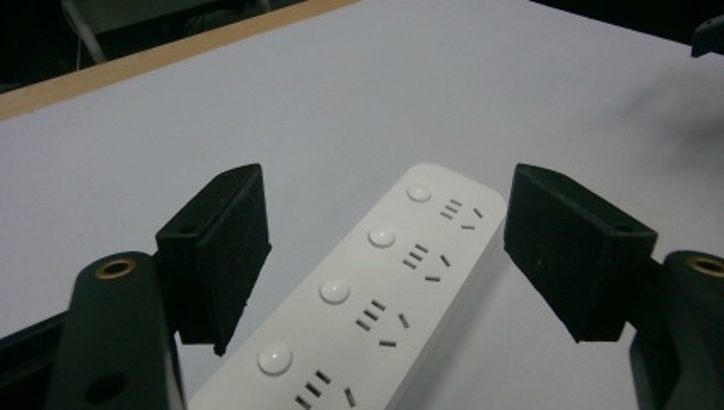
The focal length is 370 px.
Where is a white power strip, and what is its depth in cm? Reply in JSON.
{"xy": [333, 354], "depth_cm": 16.6}
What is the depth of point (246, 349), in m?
0.167
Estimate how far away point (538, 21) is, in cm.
49.9
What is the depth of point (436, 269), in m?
0.197
